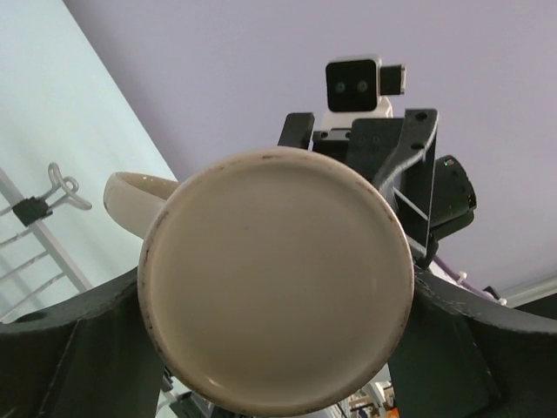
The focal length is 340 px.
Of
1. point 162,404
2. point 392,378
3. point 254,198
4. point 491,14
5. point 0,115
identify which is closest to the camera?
point 254,198

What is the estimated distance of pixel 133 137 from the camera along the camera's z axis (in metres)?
0.62

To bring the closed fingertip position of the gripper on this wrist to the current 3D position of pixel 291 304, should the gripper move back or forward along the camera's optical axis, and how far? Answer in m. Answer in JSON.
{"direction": "back", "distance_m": 0.056}

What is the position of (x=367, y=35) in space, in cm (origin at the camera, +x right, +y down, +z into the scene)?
(16.3, -33.4, 64.0)

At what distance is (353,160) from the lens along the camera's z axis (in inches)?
9.13

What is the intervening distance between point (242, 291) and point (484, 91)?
0.74 meters

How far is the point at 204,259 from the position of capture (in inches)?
3.57

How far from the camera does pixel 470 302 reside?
0.08m

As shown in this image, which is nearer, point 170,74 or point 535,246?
point 170,74

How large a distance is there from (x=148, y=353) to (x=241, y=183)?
62mm

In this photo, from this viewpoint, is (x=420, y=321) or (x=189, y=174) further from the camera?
(x=189, y=174)

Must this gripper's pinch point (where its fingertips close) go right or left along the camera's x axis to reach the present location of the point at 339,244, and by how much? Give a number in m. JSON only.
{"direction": "right", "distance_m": 0.018}

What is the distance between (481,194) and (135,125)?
28.52 inches

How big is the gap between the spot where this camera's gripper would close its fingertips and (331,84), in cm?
18.2

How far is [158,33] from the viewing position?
661mm

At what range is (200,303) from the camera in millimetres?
92

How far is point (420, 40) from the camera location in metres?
0.64

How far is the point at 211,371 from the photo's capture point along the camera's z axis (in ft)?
0.31

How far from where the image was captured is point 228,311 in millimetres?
92

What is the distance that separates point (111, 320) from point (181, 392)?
0.32 m

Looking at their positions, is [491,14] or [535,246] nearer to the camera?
[491,14]

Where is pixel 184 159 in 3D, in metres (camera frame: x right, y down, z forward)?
(-0.213, -0.113, 0.741)

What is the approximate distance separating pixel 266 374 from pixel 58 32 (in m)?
0.67

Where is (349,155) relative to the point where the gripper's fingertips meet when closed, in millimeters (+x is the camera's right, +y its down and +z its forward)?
(49, -57, 88)

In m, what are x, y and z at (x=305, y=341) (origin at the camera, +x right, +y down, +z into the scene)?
(0.007, 0.037, 0.095)

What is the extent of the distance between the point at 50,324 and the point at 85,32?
0.79 m

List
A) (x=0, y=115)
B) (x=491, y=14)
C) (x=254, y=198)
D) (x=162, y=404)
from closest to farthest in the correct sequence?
(x=254, y=198)
(x=162, y=404)
(x=0, y=115)
(x=491, y=14)
